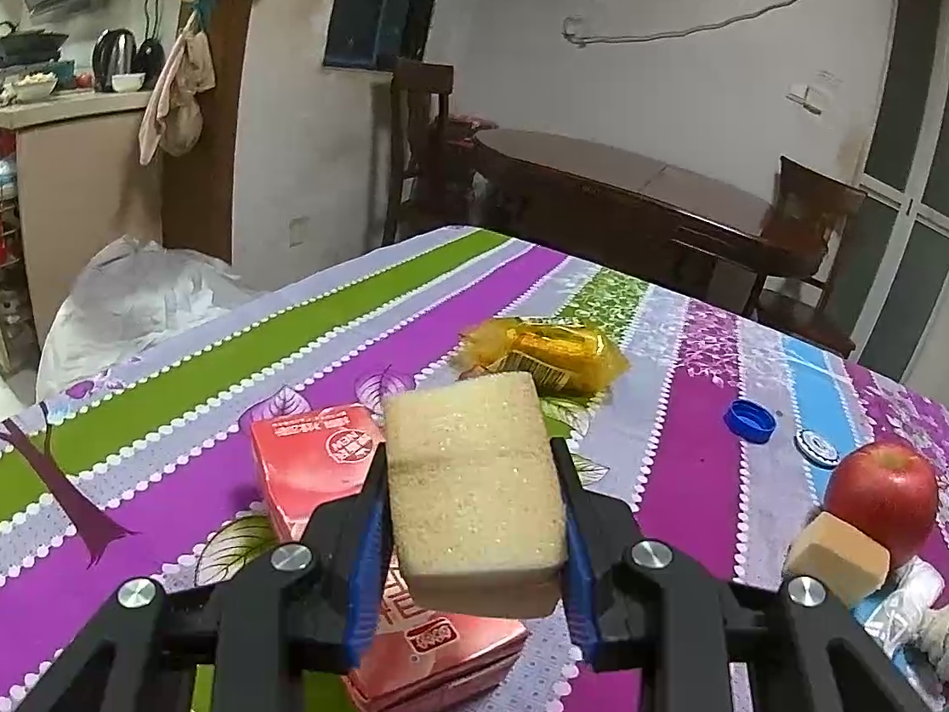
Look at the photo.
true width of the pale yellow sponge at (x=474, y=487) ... 3.4 centimeters
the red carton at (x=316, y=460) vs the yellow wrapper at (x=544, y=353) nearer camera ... The red carton
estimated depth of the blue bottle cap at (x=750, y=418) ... 36.8 centimeters
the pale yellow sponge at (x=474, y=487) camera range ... 10.2 centimeters
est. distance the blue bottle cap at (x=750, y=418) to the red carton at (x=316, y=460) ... 32.6 centimeters
